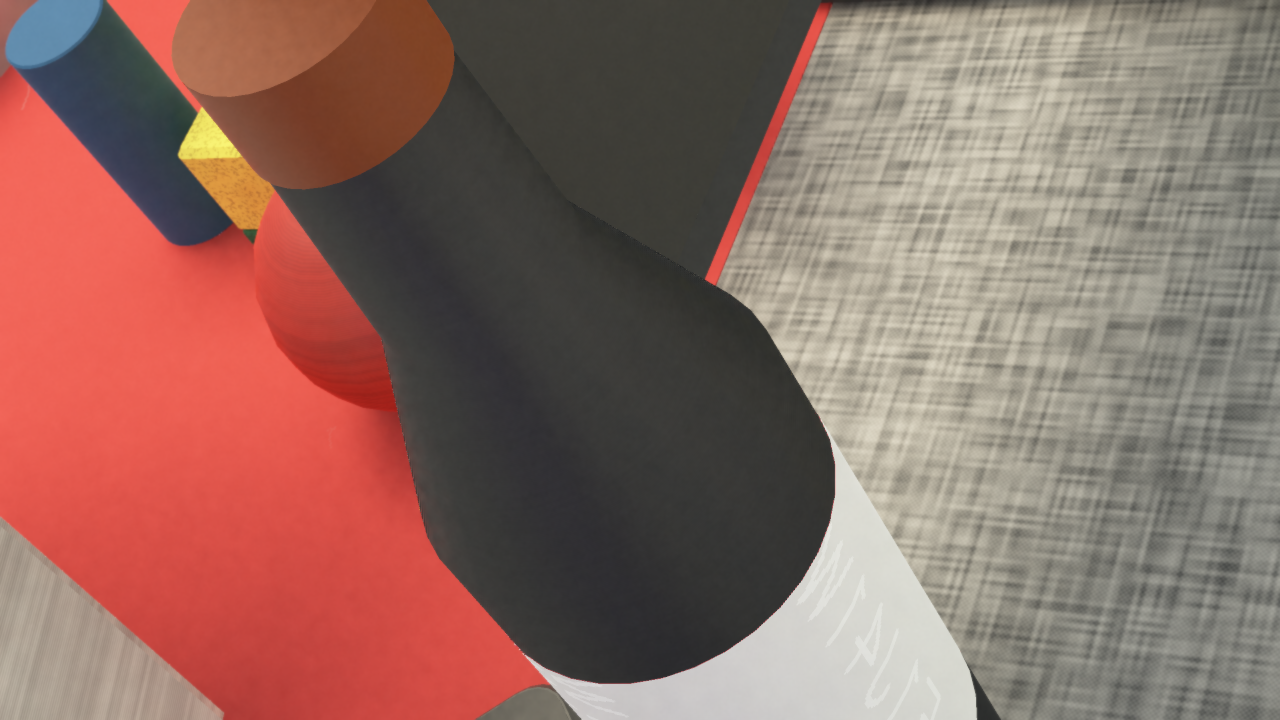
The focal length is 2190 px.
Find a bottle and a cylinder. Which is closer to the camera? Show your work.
Bottle: at (574, 395), depth ~ 29.6 cm
Cylinder: at (117, 109), depth ~ 58.7 cm
Depths: 29.6 < 58.7
Closer to the camera: bottle
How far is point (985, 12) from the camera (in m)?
0.55
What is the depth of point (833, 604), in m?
0.34
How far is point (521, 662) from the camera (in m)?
0.49
